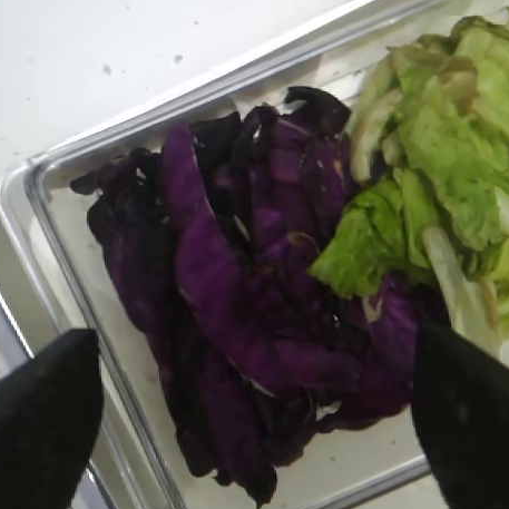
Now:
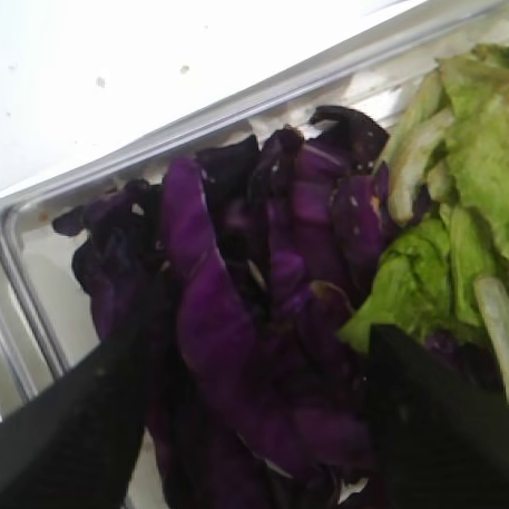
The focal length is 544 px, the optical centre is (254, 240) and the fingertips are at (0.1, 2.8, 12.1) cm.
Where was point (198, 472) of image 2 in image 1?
[196, 391]
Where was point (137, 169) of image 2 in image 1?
[140, 138]
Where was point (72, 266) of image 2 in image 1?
[88, 221]
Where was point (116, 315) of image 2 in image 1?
[125, 261]
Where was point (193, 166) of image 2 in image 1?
[186, 132]
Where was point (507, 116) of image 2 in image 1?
[443, 92]
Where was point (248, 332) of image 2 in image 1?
[234, 269]
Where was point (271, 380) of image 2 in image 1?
[254, 312]
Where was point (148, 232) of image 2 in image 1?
[150, 193]
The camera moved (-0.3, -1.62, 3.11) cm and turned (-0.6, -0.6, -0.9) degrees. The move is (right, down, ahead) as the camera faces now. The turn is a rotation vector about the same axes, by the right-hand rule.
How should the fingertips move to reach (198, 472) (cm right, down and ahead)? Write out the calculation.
In image 1: (196, 391)
Lens distortion: small
Without the rotation = (196, 391) rotated by (0.6, 0.6, 0.9) degrees = (200, 384)
Parallax in y = 384 - 472 = -88 px
Pixels from centre = 384 - 240 = 144 px
Depth = (focal length · move down - pixels from centre · move ahead) / parallax = (544 · (-1.62) - 144 · 3.11) / (-88) = (-881.28 - 447.84) / (-88) = -1329.12 / (-88) = 15.1 cm
Right of the camera = (x - centre x) · depth / focal length = (198 - 254) · 15.1 / 544 = -1.6 cm
Down from the camera = (y - centre y) · depth / focal length = (472 - 240) · 15.1 / 544 = 6.4 cm
Offset = (right, down, depth) - fingertips = (-1.6, 6.4, 15.1) - (0.1, 2.8, 12.1) = (-1.7, 3.6, 3.0) cm
Between the fingers? no
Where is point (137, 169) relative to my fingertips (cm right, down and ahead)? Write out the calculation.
In image 1: (140, 138)
Lens distortion: small
Without the rotation = (140, 138) rotated by (0.6, 0.6, 0.9) degrees = (147, 131)
Parallax in y = 131 - 169 = -38 px
Pixels from centre = 131 - 240 = -109 px
Depth = (focal length · move down - pixels from centre · move ahead) / parallax = (544 · (-1.62) - (-109) · 3.11) / (-38) = (-881.28 - (-338.99)) / (-38) = -542.29 / (-38) = 14.3 cm
Right of the camera = (x - centre x) · depth / focal length = (137 - 254) · 14.3 / 544 = -3.1 cm
Down from the camera = (y - centre y) · depth / focal length = (169 - 240) · 14.3 / 544 = -1.9 cm
Offset = (right, down, depth) - fingertips = (-3.1, -1.9, 14.3) - (0.1, 2.8, 12.1) = (-3.2, -4.7, 2.2) cm
Between the fingers? no
